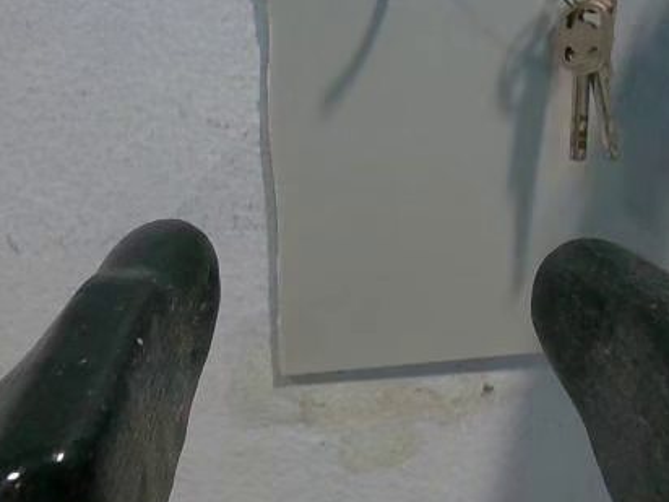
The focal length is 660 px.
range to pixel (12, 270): 264 mm
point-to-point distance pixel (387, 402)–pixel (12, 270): 171 mm
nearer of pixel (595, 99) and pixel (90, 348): Pixel (90, 348)
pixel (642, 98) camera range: 255 mm
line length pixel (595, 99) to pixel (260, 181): 133 mm
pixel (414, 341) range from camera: 292 mm
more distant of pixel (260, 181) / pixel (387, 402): Pixel (387, 402)
